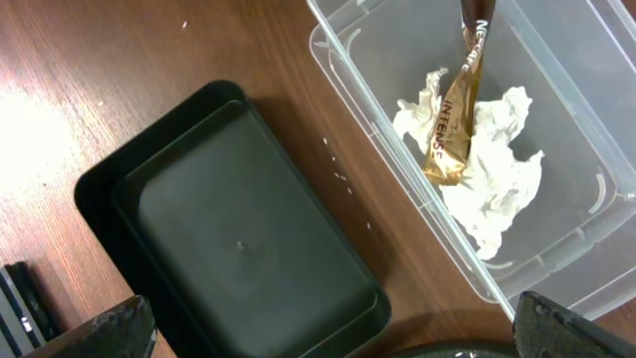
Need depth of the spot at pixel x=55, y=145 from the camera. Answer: 39.5 cm
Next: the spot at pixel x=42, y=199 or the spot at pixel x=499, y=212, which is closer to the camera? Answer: the spot at pixel x=499, y=212
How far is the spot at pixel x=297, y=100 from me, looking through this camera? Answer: 37.5 cm
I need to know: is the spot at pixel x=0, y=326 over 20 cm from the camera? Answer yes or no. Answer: yes
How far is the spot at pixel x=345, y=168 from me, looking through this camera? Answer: 36.9 cm
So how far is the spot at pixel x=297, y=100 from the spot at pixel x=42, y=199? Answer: 28.1 cm
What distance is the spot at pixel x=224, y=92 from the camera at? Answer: 35.7 cm
